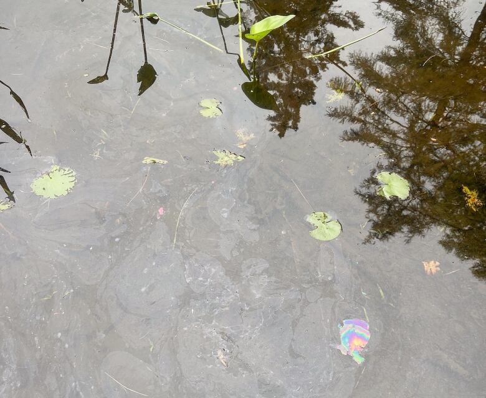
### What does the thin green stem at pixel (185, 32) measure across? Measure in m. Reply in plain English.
My estimate is 0.01 m.

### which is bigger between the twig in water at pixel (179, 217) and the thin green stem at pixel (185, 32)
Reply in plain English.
my pick is the thin green stem

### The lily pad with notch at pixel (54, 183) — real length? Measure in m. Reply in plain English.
I make the lily pad with notch at pixel (54, 183) about 0.12 m.

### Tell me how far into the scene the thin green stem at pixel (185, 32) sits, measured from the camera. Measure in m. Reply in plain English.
It's about 1.68 m away.

